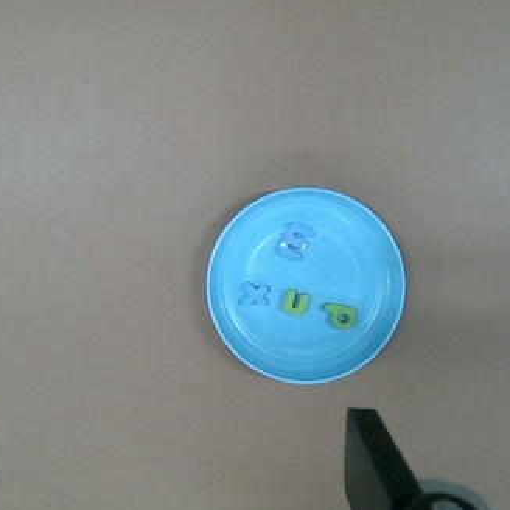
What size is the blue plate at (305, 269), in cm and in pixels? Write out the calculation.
Actual size ≈ 20.0 cm
Edges: (207, 286), (405, 286)
Size in pixels = 405 − 207 = 198 px
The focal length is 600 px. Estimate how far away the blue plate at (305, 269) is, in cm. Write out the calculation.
Depth = focal length × actual size ÷ size in pixels = 600 × 20.0 ÷ 198 = 60.6 cm
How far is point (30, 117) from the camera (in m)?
0.643
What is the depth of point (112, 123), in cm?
64.0
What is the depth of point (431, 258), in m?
0.630
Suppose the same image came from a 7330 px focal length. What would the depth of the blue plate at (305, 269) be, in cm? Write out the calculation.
Depth = focal length × actual size ÷ size in pixels = 7330 × 20.0 ÷ 198 = 740.4 cm
